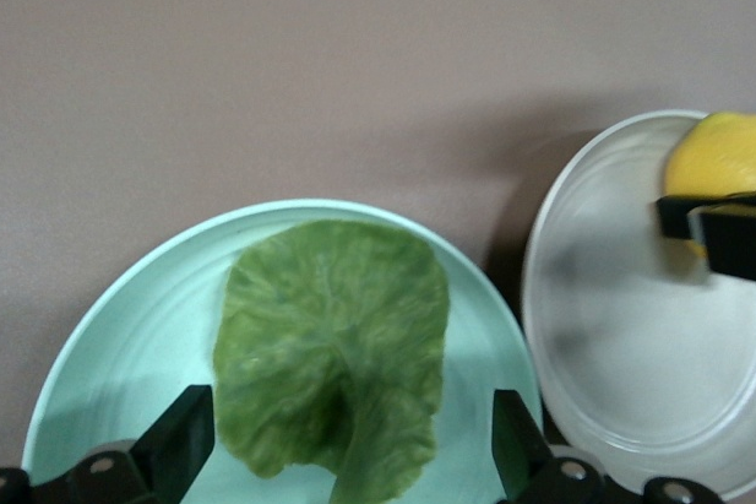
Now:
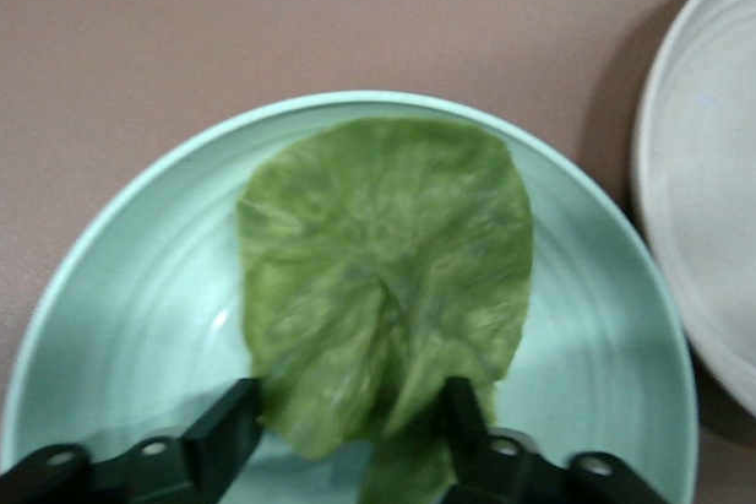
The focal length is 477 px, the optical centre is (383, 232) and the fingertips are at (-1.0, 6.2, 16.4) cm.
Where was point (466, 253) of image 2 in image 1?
[398, 324]
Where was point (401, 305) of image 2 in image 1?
[348, 364]
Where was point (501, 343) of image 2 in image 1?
[429, 386]
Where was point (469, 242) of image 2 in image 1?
[401, 315]
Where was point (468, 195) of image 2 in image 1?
[401, 279]
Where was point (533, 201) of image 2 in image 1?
[449, 285]
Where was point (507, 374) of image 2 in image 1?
[439, 409]
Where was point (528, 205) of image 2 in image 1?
[446, 287]
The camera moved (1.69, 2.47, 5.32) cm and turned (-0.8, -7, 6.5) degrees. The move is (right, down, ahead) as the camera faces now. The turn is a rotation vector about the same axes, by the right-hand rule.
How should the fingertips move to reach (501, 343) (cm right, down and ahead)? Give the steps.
Match in image 1: (429, 386)
Lens distortion: small
Corrected for the turn = (429, 386) rotated by (0.8, 7, -6.5) degrees = (506, 372)
Parallax in y = 372 - 343 = 29 px
Pixels from centre = 372 - 232 = 140 px
Depth = (focal length * move down - pixels from centre * move ahead) / parallax = (477 * 2.47 - 140 * 5.32) / 29 = (1178.19 - 744.8) / 29 = 433.39 / 29 = 14.9 cm
Right of the camera = (x - centre x) * depth / focal length = (501 - 383) * 14.9 / 477 = 3.7 cm
Down from the camera = (y - centre y) * depth / focal length = (343 - 232) * 14.9 / 477 = 3.5 cm
From the fingertips = (right, down, depth) - fingertips = (3.7, 3.5, 14.9) - (-1.0, 6.2, 16.4) = (4.7, -2.7, -1.5) cm
Between the fingers? no
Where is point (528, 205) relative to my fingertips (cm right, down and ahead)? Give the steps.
Match in image 1: (446, 287)
Lens distortion: small
Corrected for the turn = (446, 287) rotated by (0.8, 7, -6.5) degrees = (512, 271)
Parallax in y = 271 - 205 = 66 px
Pixels from centre = 271 - 232 = 39 px
Depth = (focal length * move down - pixels from centre * move ahead) / parallax = (477 * 2.47 - 39 * 5.32) / 66 = (1178.19 - 207.48) / 66 = 970.71 / 66 = 14.7 cm
Right of the camera = (x - centre x) * depth / focal length = (528 - 383) * 14.7 / 477 = 4.5 cm
Down from the camera = (y - centre y) * depth / focal length = (205 - 232) * 14.7 / 477 = -0.8 cm
From the fingertips = (right, down, depth) - fingertips = (4.5, -0.8, 14.7) - (-1.0, 6.2, 16.4) = (5.5, -7.0, -1.7) cm
Between the fingers? no
